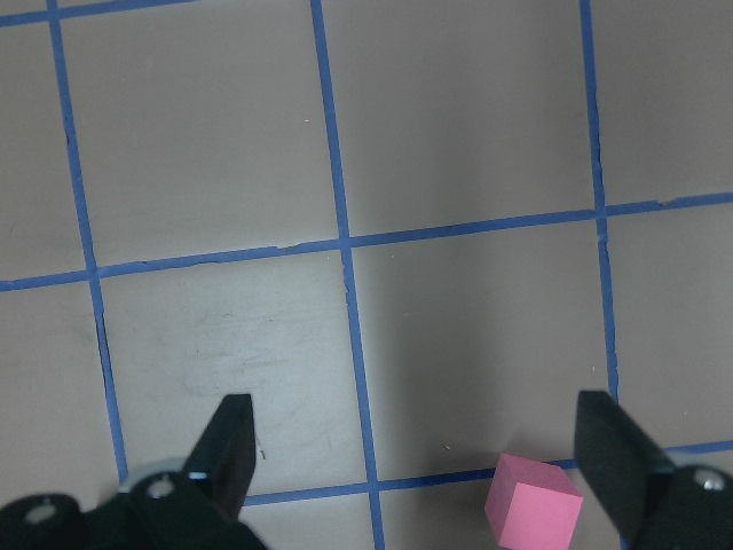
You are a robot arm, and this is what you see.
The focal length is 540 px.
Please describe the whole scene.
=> A camera looks down on a light grey surface divided by blue lines into a grid. Two dark gripper fingers enter from the lower left and lower right, and a pink block rests near the right-hand finger. The rest of the surface is largely empty, apart from a few small marks.
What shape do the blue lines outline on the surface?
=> Rectangles in a grid
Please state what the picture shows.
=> The picture shows a pale surface marked with a grid of blue lines, with a pink block near the dark fingers of a gripper.
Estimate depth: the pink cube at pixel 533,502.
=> The camera sees the pink cube at pixel 533,502 at a depth of 45.2 centimeters.
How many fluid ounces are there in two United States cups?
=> There are 16 United States fluid ounces in two United States cups.
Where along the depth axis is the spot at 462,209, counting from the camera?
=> The distance from the camera to the spot at 462,209 is 49.4 centimeters.
